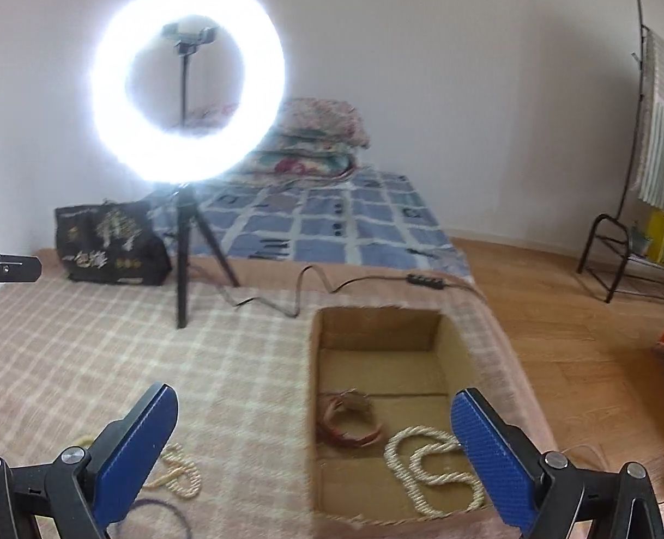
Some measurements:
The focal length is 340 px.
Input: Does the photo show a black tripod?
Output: Yes.
